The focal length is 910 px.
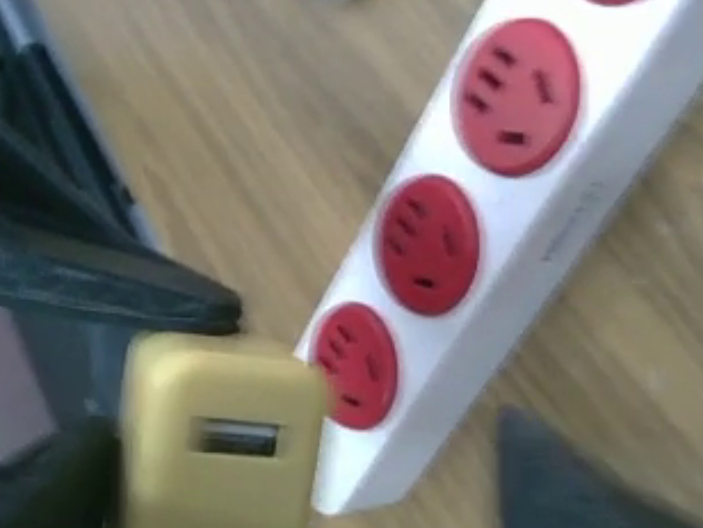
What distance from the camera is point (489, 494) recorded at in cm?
25.8

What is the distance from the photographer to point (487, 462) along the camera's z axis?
25.8cm

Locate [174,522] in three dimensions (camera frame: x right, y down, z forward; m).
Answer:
(-0.024, 0.035, 0.121)

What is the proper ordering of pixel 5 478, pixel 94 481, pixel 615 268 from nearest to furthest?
pixel 5 478
pixel 94 481
pixel 615 268

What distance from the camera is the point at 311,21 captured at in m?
0.316

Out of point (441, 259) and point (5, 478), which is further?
point (441, 259)

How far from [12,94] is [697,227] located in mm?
396

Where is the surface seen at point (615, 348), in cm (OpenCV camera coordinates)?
(6.6, 2.1, 22.7)

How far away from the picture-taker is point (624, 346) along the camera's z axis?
22.5cm

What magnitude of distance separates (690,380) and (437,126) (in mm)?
88

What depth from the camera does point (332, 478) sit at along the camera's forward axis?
26.9 cm

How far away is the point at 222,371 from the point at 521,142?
0.115m

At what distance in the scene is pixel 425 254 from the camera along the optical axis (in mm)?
235

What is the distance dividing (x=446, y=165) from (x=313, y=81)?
3.94 inches

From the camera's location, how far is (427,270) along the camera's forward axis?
23.4 centimetres

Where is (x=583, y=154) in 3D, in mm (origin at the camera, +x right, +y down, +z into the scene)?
(51, -24, 202)

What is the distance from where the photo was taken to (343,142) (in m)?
0.304

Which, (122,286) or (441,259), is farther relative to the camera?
(441,259)

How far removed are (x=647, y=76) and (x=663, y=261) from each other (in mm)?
47

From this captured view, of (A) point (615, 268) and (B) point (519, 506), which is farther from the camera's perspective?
(A) point (615, 268)

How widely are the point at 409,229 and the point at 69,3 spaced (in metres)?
0.297

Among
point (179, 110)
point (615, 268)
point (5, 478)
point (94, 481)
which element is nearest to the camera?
point (5, 478)

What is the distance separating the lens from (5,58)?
1.641 feet
